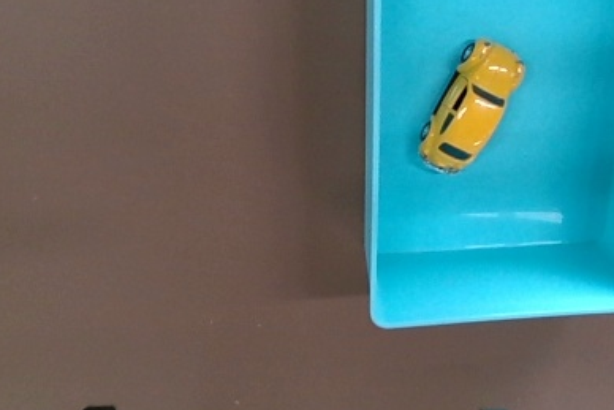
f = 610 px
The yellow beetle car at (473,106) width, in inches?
Approx. 2.0 inches.

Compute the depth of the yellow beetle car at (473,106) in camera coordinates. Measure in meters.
Approx. 0.464 meters.

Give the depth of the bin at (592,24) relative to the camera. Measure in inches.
Approx. 19.1 inches.

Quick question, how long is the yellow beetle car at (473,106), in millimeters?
Approx. 107 millimeters.

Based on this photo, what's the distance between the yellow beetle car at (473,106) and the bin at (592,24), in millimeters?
Approx. 123 millimeters.

